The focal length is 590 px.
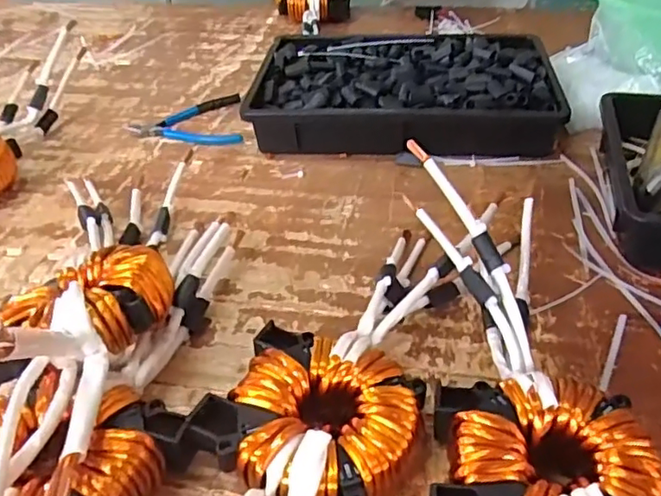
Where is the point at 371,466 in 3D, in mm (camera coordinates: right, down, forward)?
(24, 128, 343)

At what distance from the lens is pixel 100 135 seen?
76.0cm

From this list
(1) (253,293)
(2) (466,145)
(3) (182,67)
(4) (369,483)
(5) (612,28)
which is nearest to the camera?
(4) (369,483)

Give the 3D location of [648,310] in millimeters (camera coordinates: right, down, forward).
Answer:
(264, 52, 473)

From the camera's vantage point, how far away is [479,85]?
66.4 centimetres

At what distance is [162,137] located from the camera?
0.745 metres

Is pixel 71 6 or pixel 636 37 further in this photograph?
pixel 71 6

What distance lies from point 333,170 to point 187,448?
1.217ft

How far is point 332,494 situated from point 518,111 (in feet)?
1.534

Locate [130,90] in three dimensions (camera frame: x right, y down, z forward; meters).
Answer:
(-0.283, -0.224, 0.852)

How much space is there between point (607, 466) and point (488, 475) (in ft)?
0.224

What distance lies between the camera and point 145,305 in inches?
16.68

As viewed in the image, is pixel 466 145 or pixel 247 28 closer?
pixel 466 145

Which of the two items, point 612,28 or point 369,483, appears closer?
point 369,483

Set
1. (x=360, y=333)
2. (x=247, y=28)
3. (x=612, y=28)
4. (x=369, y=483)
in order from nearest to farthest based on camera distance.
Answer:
(x=369, y=483) → (x=360, y=333) → (x=612, y=28) → (x=247, y=28)

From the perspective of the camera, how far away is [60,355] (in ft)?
1.274

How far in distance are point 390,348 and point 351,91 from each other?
0.330 meters

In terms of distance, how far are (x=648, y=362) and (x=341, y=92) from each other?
424 millimetres

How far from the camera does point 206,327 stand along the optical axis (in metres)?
0.497

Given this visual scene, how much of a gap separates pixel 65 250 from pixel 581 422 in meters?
0.486

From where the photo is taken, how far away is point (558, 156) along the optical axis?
663mm

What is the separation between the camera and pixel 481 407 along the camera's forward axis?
1.228 feet

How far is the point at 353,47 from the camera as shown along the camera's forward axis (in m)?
0.802
